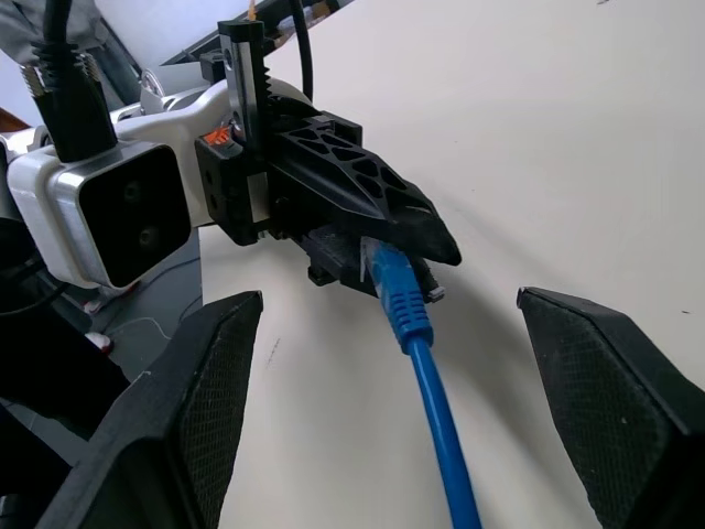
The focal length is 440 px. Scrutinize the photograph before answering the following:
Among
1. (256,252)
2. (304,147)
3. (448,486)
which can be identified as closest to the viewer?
(448,486)

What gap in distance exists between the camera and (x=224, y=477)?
74mm

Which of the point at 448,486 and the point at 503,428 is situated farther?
the point at 503,428

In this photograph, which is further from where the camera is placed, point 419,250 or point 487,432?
point 487,432

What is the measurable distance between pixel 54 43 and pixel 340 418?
0.165 m

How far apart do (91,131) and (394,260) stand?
0.099 meters

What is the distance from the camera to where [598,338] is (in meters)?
0.071

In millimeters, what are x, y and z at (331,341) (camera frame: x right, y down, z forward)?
(-8, 39, 220)

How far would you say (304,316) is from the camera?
0.240m

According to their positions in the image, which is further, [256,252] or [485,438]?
[256,252]

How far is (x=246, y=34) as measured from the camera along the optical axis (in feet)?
0.426

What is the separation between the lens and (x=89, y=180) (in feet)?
0.408

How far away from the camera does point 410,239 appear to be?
117mm

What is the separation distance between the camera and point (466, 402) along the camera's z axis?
0.169 meters

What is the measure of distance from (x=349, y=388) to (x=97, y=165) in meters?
0.132

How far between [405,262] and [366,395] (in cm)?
9.4

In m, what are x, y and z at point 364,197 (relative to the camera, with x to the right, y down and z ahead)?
(0.005, -0.019, 0.124)

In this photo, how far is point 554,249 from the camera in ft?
0.654

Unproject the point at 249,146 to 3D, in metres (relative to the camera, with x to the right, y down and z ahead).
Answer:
(-0.033, -0.040, 0.145)

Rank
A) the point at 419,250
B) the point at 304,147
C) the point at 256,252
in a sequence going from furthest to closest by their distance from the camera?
the point at 256,252 > the point at 304,147 > the point at 419,250

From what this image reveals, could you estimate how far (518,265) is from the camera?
202 mm

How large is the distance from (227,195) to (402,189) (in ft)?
0.202

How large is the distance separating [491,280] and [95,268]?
0.161m
